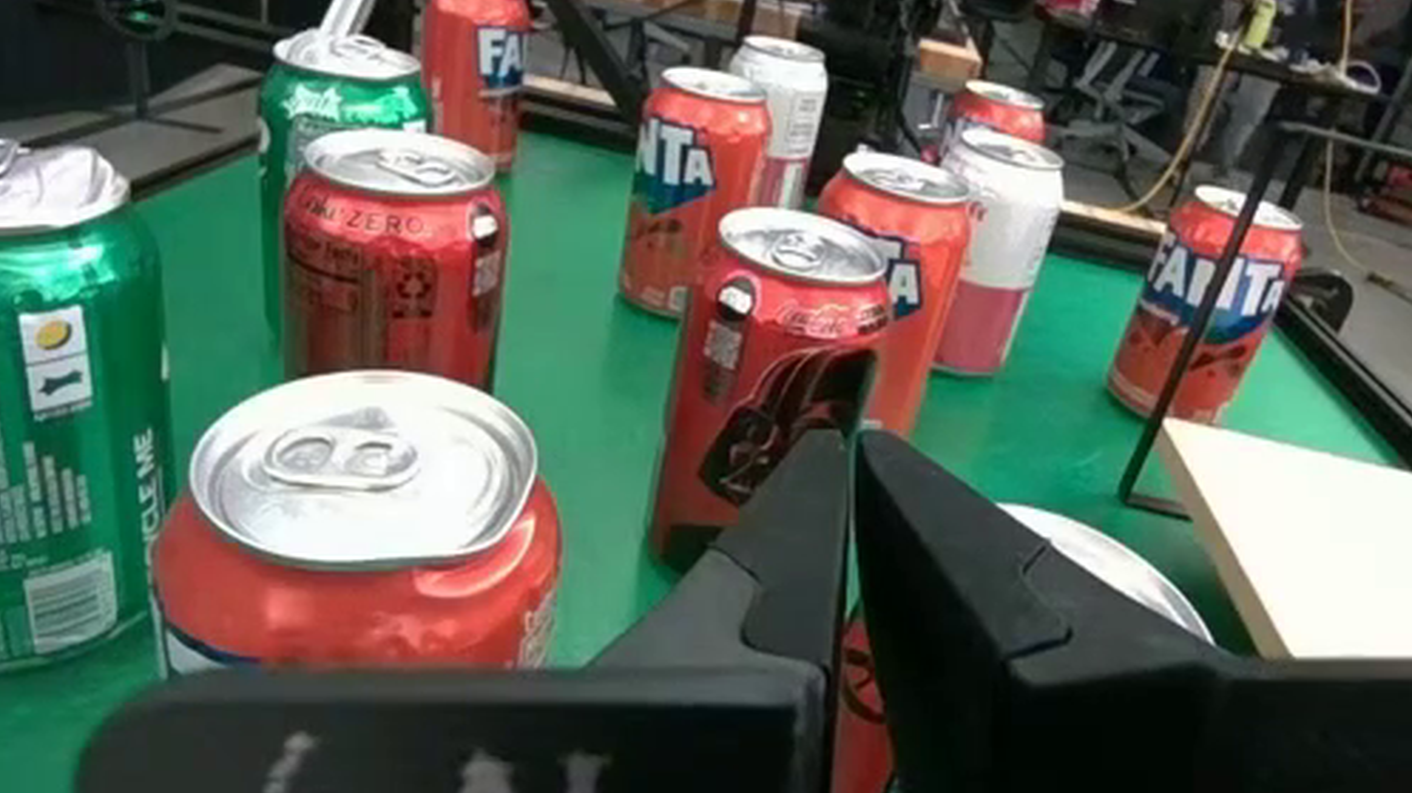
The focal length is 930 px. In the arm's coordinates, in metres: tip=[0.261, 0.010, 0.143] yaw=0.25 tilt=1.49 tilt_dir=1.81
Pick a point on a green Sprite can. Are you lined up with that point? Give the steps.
Green Sprite can: pixel (24, 422)
Spot straight below the gripper: below the image
Gap right in the image ≈ -0.166 m
Gap up in the image ≈ 0.084 m
Image right, in the arm's axes = (cos(yaw), sin(yaw)) = (cos(0.25), sin(0.25)) = (0.969, 0.247)
Image up, in the arm's axes = (-sin(yaw), cos(yaw)) = (-0.247, 0.969)
Move = gap right * image right + gap up * image up = -0.166 * (0.969, 0.247) + 0.084 * (-0.247, 0.969) = (-0.182, 0.040) m
New position = tip + move = (0.261, 0.010) + (-0.182, 0.040) = (0.079, 0.050) m
Length of the move = sqrt((-0.182)^2 + 0.040^2) = 0.186 m
Lined up (within 0.02 m)? 0.186 >= 0.02, so no
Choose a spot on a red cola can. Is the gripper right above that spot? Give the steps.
Red cola can: pixel (396, 214)
Spot straight below the gripper: below the image
Gap right in the image ≈ -0.113 m
Gap up in the image ≈ 0.159 m
Image right, in the arm's axes = (cos(yaw), sin(yaw)) = (cos(0.25), sin(0.25)) = (0.969, 0.247)
Image up, in the arm's axes = (-sin(yaw), cos(yaw)) = (-0.247, 0.969)
Move = gap right * image right + gap up * image up = -0.113 * (0.969, 0.247) + 0.159 * (-0.247, 0.969) = (-0.149, 0.126) m
New position = tip + move = (0.261, 0.010) + (-0.149, 0.126) = (0.112, 0.136) m
Length of the move = sqrt((-0.149)^2 + 0.126^2) = 0.195 m
Lined up (within 0.02 m)? 0.195 >= 0.02, so no
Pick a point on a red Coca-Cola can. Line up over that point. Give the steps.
Red Coca-Cola can: pixel (788, 314)
Spot straight below the gripper: below the image
Gap right in the image ≈ 0.002 m
Gap up in the image ≈ 0.154 m
Image right, in the arm's axes = (cos(yaw), sin(yaw)) = (cos(0.25), sin(0.25)) = (0.969, 0.247)
Image up, in the arm's axes = (-sin(yaw), cos(yaw)) = (-0.247, 0.969)
Move = gap right * image right + gap up * image up = 0.002 * (0.969, 0.247) + 0.154 * (-0.247, 0.969) = (-0.036, 0.150) m
New position = tip + move = (0.261, 0.010) + (-0.036, 0.150) = (0.225, 0.160) m
Length of the move = sqrt((-0.036)^2 + 0.150^2) = 0.154 m
Lined up before moving (within 0.02 m)? 0.154 >= 0.02, so no
